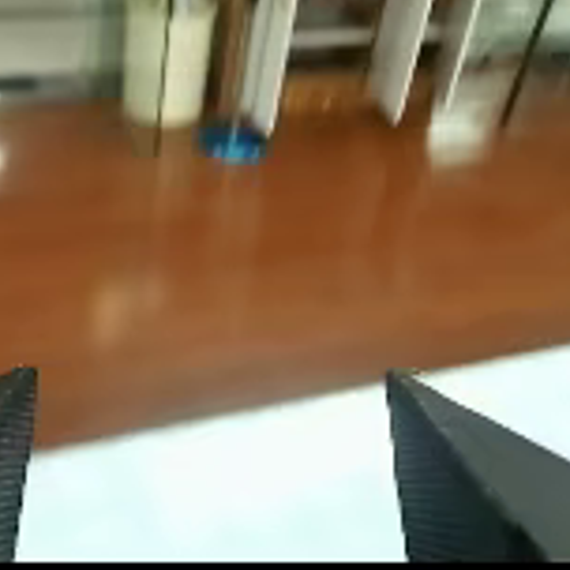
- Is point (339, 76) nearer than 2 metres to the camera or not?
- nope
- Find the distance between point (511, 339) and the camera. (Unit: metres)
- 2.023 metres
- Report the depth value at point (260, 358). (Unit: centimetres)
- 178.7 centimetres
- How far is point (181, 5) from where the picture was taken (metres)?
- 2.176 metres
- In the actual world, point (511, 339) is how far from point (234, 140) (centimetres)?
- 87.3 centimetres
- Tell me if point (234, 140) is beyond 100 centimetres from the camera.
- yep
